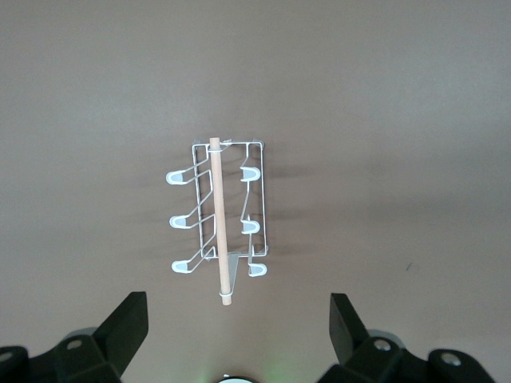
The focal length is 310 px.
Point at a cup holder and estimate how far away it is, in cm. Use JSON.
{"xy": [248, 227], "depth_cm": 46.0}
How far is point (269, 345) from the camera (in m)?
0.678
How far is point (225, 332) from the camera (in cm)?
67.3
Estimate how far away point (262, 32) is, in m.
0.551
